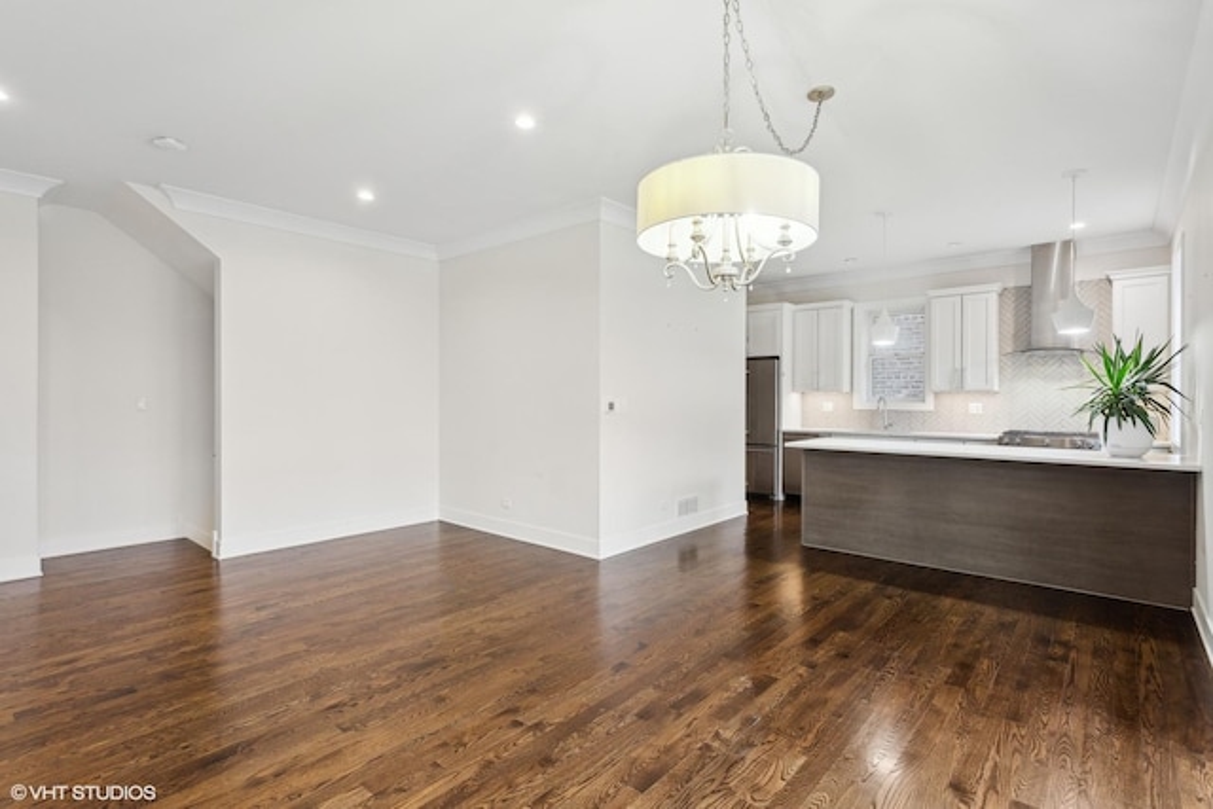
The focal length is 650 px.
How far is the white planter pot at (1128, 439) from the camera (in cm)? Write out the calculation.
Edges: (1103, 440), (1154, 440)
Actual size ~ 31.6 cm
Size in pixels = 1154 - 1103 = 51 px
Depth = focal length * actual size / size in pixels = 650 * 31.6 / 51 = 402.7 cm
